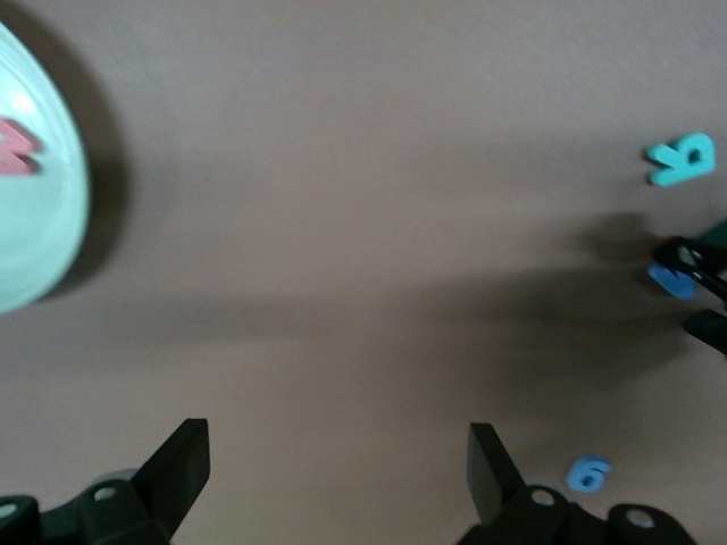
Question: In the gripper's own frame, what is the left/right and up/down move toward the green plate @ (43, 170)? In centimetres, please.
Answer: left 19.0 cm and up 11.8 cm

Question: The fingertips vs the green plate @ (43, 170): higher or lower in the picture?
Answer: lower

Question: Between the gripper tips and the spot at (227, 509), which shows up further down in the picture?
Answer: the spot at (227, 509)

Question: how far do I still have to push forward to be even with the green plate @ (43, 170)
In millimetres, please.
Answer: 116 mm

